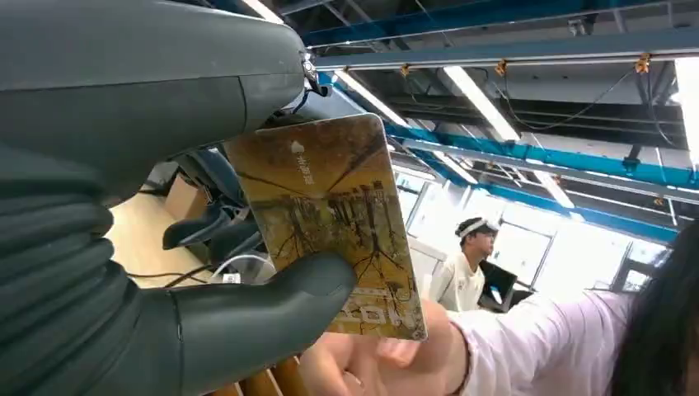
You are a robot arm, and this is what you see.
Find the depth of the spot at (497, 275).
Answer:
2.87 metres
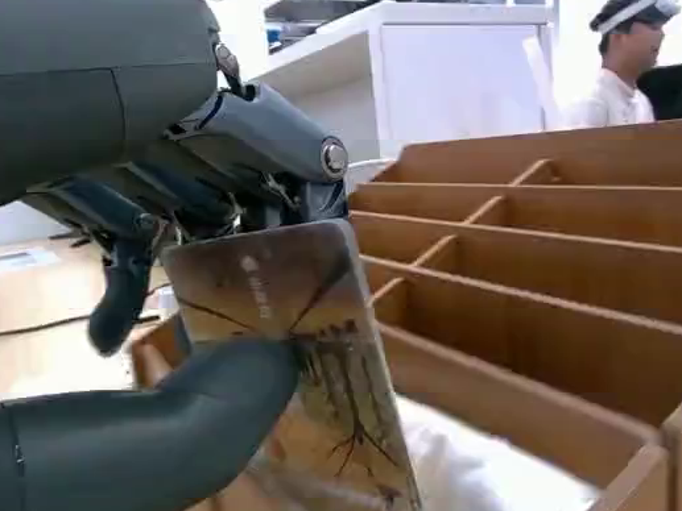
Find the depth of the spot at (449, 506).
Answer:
0.11 metres
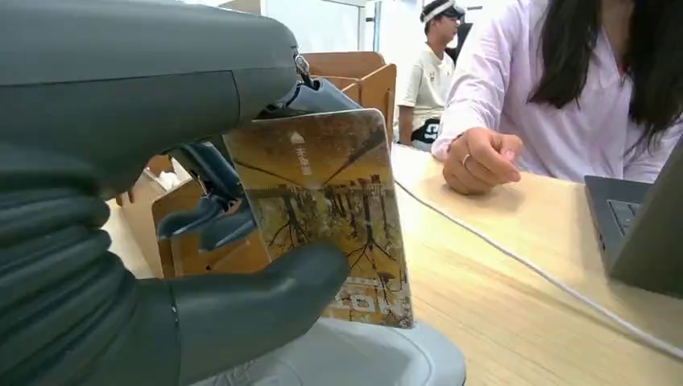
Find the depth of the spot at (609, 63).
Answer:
0.48 metres
